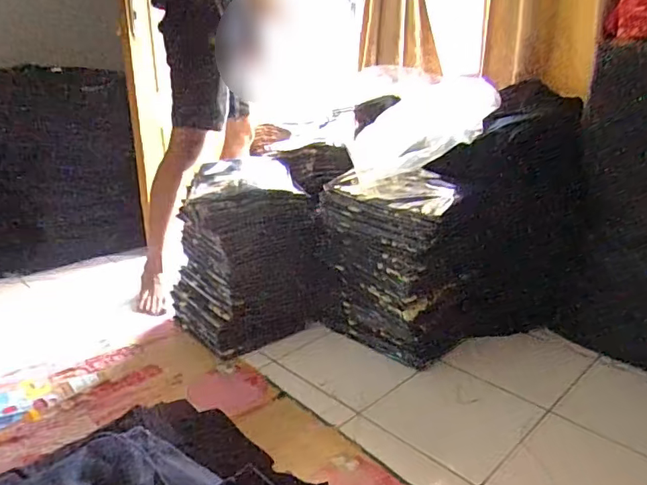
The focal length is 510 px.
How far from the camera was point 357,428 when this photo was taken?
3.534 feet

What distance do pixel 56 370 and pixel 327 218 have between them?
2.547 ft

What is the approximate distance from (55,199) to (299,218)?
1336 mm

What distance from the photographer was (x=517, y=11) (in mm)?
1382

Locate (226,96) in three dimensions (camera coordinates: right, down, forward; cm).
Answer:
(-29.5, -44.5, 156.4)

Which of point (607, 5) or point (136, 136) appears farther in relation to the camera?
point (136, 136)

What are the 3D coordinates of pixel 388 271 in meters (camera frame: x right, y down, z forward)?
(0.153, 0.068, 1.174)

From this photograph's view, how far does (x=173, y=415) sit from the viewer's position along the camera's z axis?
95.2 centimetres

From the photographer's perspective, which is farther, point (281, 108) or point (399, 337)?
point (281, 108)

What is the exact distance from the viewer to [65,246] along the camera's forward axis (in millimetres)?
2197

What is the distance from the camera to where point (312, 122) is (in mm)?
2747

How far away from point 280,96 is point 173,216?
4.581 ft

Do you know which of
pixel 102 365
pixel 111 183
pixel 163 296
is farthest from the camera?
pixel 111 183

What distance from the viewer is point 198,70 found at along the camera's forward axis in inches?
59.40

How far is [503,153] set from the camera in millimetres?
1217

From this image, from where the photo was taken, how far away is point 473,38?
156.4 cm

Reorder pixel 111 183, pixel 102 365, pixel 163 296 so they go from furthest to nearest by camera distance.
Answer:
1. pixel 111 183
2. pixel 163 296
3. pixel 102 365

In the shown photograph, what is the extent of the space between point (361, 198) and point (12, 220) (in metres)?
1.58

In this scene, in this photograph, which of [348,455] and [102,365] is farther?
[102,365]

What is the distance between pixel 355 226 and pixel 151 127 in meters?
1.03

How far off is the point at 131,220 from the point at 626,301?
1.91m

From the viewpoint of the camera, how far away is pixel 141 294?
1.64m

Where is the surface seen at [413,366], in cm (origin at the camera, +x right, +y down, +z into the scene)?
(22.1, 30.5, 122.6)
